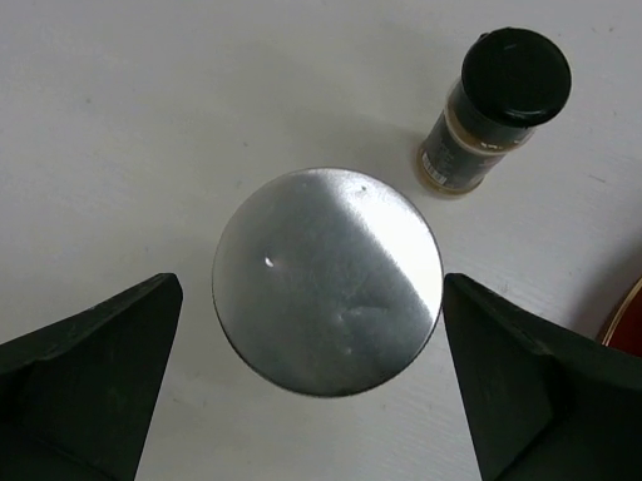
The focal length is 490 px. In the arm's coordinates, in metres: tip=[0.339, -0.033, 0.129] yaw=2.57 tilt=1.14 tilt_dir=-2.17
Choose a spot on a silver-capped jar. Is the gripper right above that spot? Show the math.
Silver-capped jar: at (327, 281)
Spot straight below the gripper: (308, 285)
Error right in the picture: about 0.004 m
Error up in the picture: about -0.004 m
Picture right, in the arm's axes = (cos(yaw), sin(yaw)) = (cos(2.57), sin(2.57)) = (-0.841, 0.541)
Picture up, in the arm's axes = (-sin(yaw), cos(yaw)) = (-0.541, -0.841)
Move = error right * picture right + error up * picture up = 0.004 * (-0.841, 0.541) + (-0.004) * (-0.541, -0.841) = (-0.001, 0.006) m
Target = tip + move = (0.339, -0.033) + (-0.001, 0.006) = (0.338, -0.027) m
Distance to move = sqrt((-0.001)^2 + 0.006^2) = 0.006 m
Lined up (within 0.02 m)? 0.006 < 0.02, so yes
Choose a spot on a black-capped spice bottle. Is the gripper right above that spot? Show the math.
Black-capped spice bottle: at (490, 112)
Spot straight below the gripper: (308, 285)
Error right in the picture: about 0.067 m
Error up in the picture: about 0.066 m
Picture right, in the arm's axes = (cos(yaw), sin(yaw)) = (cos(2.57), sin(2.57)) = (-0.841, 0.541)
Picture up, in the arm's axes = (-sin(yaw), cos(yaw)) = (-0.541, -0.841)
Move = error right * picture right + error up * picture up = 0.067 * (-0.841, 0.541) + 0.066 * (-0.541, -0.841) = (-0.092, -0.019) m
Target = tip + move = (0.339, -0.033) + (-0.092, -0.019) = (0.247, -0.052) m
Distance to move = sqrt((-0.092)^2 + (-0.019)^2) = 0.094 m
Lined up (within 0.02 m)? 0.094 >= 0.02, so no
